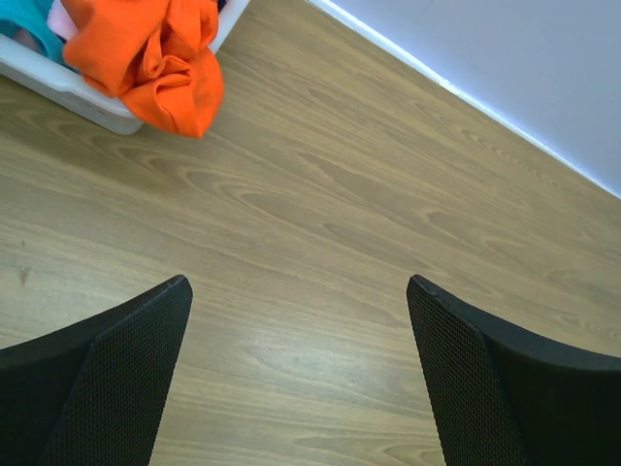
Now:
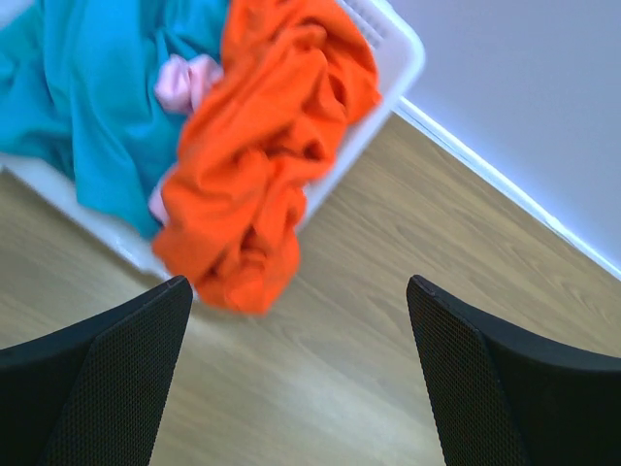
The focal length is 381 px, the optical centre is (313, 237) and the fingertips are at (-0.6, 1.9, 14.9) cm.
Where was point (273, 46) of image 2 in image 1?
out of view
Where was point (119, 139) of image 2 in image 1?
out of view
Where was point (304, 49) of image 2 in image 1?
out of view
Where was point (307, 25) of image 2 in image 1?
out of view
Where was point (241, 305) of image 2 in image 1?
[175, 115]
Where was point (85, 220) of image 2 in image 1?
out of view
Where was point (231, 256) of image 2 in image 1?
[152, 47]
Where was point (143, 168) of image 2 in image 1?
out of view
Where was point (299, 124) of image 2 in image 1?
out of view
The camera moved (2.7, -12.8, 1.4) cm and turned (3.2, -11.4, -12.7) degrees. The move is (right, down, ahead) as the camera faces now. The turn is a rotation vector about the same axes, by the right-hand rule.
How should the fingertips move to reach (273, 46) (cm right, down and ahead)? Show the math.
Same point in image 1: out of view, so can't triangulate
Depth: about 24.2 cm
Right of the camera: about -2.5 cm
Down from the camera: about -12.3 cm
Offset = (right, down, depth) - fingertips = (-2.5, -12.3, 24.2) - (-0.6, 1.9, 14.9) = (-1.9, -14.2, 9.3) cm
Would the fingertips close on that exact spot? no
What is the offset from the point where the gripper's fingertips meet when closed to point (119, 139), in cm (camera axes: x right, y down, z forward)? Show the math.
Same point in image 1: out of view, so can't triangulate
Depth: about 24.9 cm
Right of the camera: about -12.8 cm
Down from the camera: about -6.5 cm
Offset = (right, down, depth) - fingertips = (-12.8, -6.5, 24.9) - (-0.6, 1.9, 14.9) = (-12.2, -8.4, 10.0) cm
Would the fingertips close on that exact spot? no
